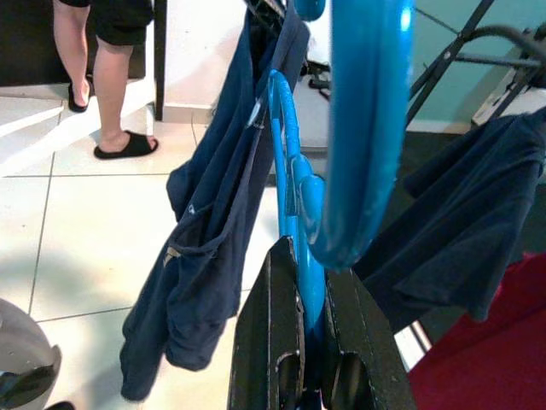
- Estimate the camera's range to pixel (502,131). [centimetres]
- 56.8 cm
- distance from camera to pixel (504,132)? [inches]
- 21.9 in
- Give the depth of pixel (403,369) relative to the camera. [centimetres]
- 6.4 cm
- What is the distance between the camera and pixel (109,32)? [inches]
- 36.8 in
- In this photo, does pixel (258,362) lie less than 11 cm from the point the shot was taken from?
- Yes
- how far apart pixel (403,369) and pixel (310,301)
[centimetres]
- 2.1 cm
